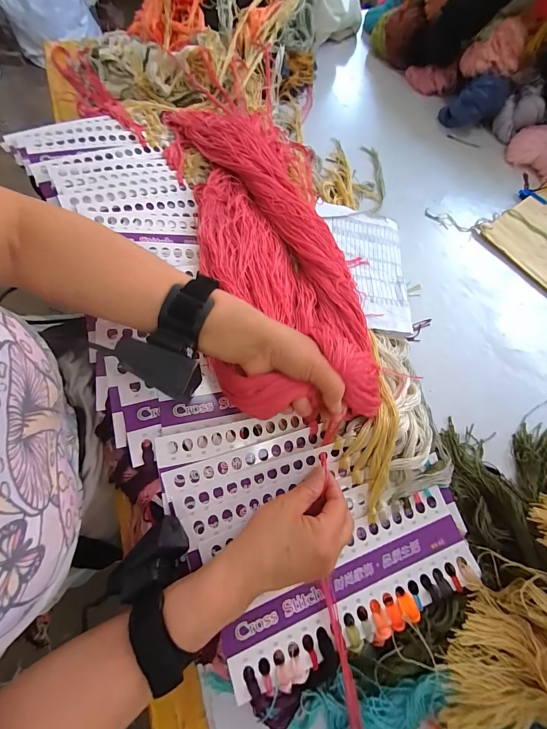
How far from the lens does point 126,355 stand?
27.6cm

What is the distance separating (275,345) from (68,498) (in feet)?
0.574

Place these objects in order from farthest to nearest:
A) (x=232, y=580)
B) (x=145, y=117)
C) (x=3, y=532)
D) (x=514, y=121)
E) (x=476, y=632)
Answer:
(x=514, y=121) > (x=145, y=117) > (x=476, y=632) > (x=232, y=580) > (x=3, y=532)

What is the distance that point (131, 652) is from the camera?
0.257 m

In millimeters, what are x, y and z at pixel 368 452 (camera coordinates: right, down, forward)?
(97, 86, 330)

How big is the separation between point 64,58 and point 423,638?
1.078 metres

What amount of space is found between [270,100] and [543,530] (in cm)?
73.4

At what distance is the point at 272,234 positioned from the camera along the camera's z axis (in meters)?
0.394

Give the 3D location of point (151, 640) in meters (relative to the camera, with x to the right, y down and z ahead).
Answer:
(-0.087, 0.197, 0.256)

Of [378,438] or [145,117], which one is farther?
[145,117]

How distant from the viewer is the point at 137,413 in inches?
12.26

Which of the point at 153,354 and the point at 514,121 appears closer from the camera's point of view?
the point at 153,354

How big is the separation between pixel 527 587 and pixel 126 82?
91.2cm

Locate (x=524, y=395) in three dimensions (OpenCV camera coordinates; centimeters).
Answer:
(33.1, 3.7, 41.7)

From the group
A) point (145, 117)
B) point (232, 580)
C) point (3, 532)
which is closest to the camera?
point (3, 532)

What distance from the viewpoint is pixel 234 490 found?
32.3 centimetres

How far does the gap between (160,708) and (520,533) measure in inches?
14.47

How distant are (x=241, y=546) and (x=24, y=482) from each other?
161 mm

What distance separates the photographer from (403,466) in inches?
13.07

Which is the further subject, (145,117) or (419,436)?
(145,117)

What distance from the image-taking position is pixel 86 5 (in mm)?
1624

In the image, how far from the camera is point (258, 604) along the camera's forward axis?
308 millimetres

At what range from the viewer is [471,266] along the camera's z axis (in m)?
0.482
